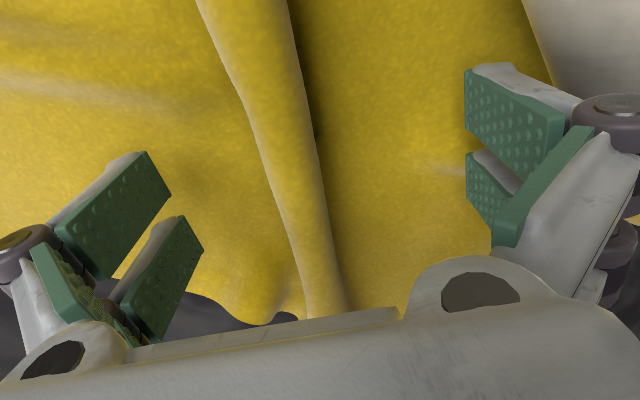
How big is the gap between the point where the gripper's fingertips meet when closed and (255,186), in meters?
0.037

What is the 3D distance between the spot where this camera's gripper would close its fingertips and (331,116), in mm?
26

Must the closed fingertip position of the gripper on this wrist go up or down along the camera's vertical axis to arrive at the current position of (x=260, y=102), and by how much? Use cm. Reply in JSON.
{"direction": "up", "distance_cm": 1.8}

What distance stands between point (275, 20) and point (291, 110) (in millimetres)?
24

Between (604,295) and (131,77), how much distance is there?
156mm

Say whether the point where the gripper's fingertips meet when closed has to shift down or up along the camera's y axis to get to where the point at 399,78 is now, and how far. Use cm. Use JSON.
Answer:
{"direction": "up", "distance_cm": 3.6}

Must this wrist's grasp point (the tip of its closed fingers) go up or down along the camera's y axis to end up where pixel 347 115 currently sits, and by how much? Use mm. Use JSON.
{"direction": "up", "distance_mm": 24}

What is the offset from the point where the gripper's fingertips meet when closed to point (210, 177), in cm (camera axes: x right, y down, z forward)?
(-4.7, 0.0, 2.3)

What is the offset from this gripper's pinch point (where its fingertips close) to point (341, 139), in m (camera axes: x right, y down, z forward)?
(0.012, -0.016, 0.012)

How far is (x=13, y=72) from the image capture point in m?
0.115

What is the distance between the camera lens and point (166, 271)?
0.120 m

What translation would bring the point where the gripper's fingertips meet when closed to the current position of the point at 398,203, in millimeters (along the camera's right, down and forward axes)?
(39, 11, 29)

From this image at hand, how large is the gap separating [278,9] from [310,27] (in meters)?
0.033

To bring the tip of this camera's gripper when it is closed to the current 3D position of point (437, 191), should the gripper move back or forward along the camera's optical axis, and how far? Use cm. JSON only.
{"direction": "forward", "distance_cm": 2.6}

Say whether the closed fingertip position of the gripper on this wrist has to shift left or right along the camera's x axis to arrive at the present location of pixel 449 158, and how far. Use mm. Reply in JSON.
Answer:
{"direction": "right", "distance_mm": 56}

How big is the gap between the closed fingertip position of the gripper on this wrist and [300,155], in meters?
0.022

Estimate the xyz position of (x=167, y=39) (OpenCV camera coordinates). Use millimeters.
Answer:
(-54, -57, 119)

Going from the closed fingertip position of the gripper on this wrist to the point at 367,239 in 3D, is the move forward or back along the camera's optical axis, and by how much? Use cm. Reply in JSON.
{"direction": "forward", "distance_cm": 4.2}

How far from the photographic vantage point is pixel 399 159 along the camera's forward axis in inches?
5.74

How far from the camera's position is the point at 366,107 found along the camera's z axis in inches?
5.26
